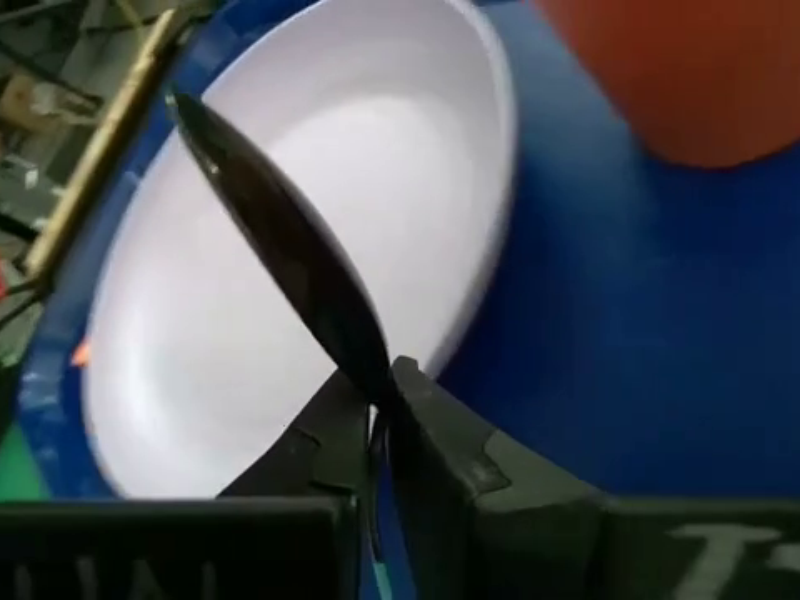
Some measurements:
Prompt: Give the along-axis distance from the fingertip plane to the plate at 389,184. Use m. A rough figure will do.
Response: ~0.16 metres.

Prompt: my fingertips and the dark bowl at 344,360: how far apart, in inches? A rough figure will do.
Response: ~1 inch.

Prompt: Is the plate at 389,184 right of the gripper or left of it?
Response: Right.

